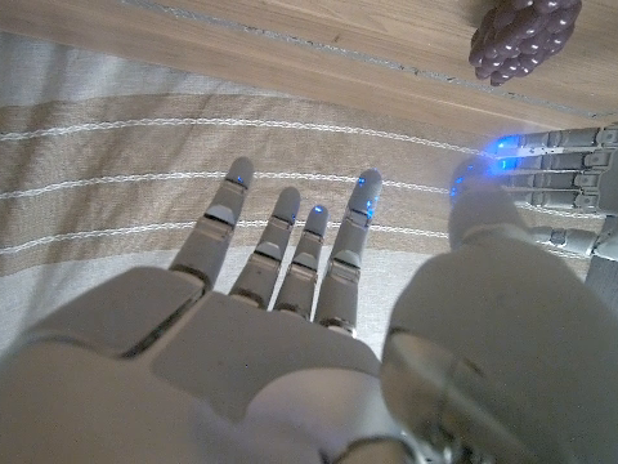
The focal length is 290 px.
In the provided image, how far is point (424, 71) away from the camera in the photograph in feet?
1.432

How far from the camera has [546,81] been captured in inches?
16.11

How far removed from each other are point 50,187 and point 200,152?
0.311 m

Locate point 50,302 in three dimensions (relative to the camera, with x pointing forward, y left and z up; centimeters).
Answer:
(66.5, 58.7, -14.9)

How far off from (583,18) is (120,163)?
0.758 m

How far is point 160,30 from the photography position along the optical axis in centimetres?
44.0

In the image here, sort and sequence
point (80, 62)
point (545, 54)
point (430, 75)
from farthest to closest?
1. point (80, 62)
2. point (430, 75)
3. point (545, 54)

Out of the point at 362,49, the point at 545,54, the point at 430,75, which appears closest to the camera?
the point at 545,54

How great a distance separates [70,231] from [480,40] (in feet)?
2.615

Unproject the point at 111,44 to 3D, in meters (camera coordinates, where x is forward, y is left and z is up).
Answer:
(0.529, 0.349, 0.305)

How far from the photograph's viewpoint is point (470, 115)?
0.605 meters

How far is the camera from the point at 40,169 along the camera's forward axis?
60.8 cm

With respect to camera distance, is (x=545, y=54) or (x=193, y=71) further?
(x=193, y=71)

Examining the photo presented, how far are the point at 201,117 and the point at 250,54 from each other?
221 mm

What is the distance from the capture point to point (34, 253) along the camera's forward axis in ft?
2.106

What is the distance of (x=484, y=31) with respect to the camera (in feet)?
0.873

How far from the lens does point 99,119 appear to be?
61.8 cm

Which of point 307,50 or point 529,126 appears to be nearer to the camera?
point 307,50

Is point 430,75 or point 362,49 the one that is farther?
point 430,75

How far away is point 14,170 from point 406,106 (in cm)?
81.1

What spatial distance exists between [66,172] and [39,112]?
109 mm

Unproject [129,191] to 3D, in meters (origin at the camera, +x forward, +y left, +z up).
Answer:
(0.644, 0.393, 0.081)

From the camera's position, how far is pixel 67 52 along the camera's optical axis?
0.580 m
